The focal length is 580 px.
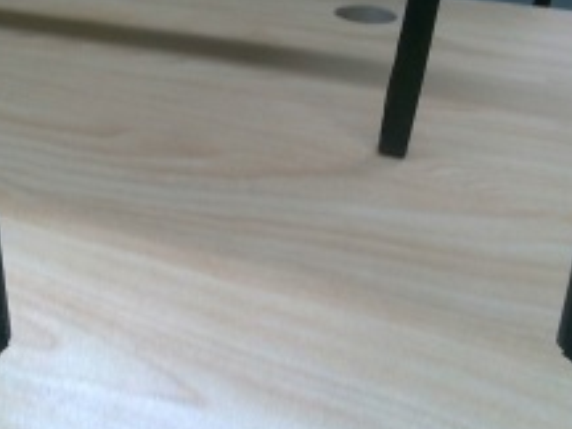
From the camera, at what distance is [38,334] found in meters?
0.174

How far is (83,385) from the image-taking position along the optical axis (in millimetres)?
162

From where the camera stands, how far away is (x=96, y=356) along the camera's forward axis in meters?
0.171

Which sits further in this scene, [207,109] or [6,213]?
[207,109]

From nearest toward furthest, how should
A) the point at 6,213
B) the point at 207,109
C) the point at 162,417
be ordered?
the point at 162,417 < the point at 6,213 < the point at 207,109

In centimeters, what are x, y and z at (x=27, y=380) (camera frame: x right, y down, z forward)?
(-7.4, 4.8, 16.1)

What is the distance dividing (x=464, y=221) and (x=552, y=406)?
3.46 inches

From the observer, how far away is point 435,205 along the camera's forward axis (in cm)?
25.3

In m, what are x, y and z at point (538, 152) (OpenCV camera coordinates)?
(0.125, -0.032, 0.300)

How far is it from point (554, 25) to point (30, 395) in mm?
477

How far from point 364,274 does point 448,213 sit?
0.058 metres

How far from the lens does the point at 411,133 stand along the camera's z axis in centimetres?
30.4

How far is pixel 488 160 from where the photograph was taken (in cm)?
28.8

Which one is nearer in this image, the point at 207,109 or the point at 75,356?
the point at 75,356

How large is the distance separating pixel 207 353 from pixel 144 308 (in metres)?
0.028

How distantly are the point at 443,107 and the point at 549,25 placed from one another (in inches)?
8.32

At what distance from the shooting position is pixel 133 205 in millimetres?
232

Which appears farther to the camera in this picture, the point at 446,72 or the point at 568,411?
the point at 446,72

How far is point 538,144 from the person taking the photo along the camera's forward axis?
1.006 ft

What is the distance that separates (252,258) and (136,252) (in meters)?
0.043

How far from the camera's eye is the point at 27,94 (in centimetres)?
30.4

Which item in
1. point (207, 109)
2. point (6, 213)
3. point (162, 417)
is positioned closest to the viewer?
point (162, 417)

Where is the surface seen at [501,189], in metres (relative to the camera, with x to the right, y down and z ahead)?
(0.096, -0.012, 0.269)
